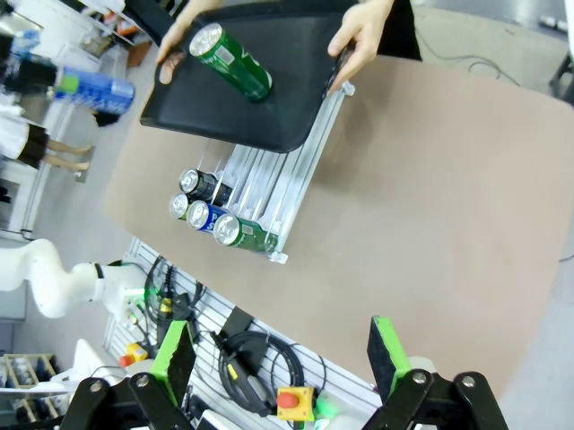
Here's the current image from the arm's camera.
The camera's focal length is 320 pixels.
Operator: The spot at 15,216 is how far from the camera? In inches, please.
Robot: Estimated at 129.1 inches.
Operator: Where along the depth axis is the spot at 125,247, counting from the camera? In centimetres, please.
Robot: The camera is 229.1 centimetres from the spot at 125,247.
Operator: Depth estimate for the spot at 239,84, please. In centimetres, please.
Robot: 43.0 centimetres or so.
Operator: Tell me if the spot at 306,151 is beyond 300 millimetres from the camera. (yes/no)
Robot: Yes.
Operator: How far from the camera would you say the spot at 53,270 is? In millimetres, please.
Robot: 704 millimetres, roughly.
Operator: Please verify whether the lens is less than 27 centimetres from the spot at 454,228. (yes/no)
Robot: No.
